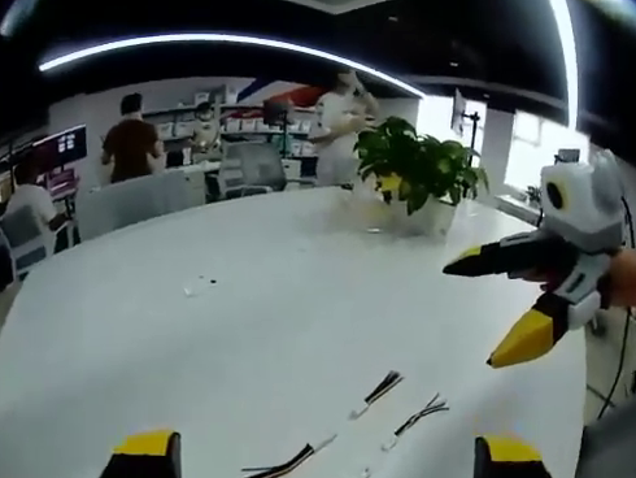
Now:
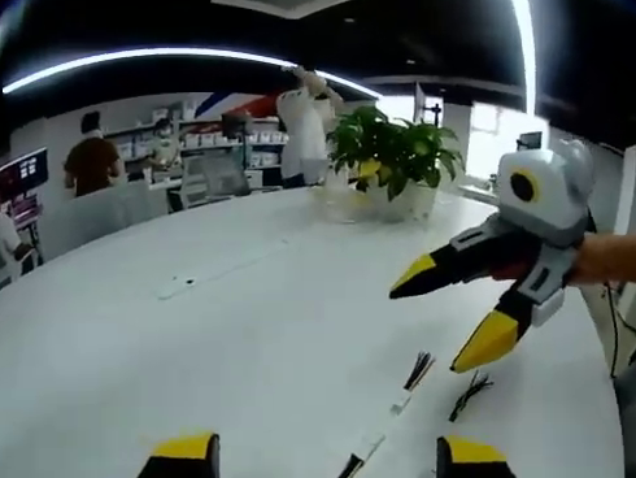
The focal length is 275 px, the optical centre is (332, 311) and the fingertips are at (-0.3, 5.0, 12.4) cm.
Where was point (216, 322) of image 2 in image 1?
[232, 322]
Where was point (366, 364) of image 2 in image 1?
[353, 374]
